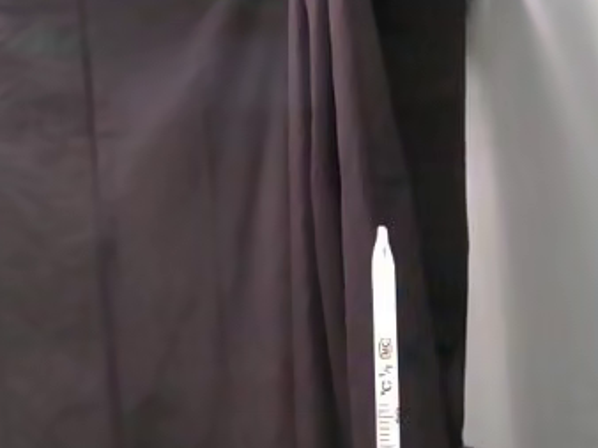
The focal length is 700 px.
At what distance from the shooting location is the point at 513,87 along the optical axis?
3.952ft

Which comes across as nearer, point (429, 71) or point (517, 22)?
point (517, 22)

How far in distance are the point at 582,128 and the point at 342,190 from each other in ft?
1.235

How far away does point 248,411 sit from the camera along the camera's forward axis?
3.804ft

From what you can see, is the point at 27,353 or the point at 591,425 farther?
the point at 27,353

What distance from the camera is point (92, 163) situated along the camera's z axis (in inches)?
48.99

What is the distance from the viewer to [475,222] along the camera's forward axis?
4.425 feet

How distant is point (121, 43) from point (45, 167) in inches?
10.23

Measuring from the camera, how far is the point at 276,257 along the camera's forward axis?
1184mm

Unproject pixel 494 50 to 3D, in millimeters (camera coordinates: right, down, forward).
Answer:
(361, -320, 1270)

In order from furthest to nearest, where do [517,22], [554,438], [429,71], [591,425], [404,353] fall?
[429,71] > [517,22] > [554,438] > [591,425] > [404,353]

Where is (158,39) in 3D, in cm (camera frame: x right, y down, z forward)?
(-25.2, -33.2, 128.6)

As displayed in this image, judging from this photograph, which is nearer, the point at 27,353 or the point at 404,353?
the point at 404,353

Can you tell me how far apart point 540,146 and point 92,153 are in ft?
2.515

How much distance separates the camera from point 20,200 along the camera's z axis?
1237mm

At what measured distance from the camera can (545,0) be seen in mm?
1110

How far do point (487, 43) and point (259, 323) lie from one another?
2.186 ft

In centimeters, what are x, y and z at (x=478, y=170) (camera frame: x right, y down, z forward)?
(35.0, -10.3, 133.8)

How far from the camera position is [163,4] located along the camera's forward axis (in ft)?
4.252

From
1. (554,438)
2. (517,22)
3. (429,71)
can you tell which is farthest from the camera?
(429,71)

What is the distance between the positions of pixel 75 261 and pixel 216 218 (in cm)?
25.0

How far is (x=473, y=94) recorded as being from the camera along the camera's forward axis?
1.349m

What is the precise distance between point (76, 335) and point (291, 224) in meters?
0.416
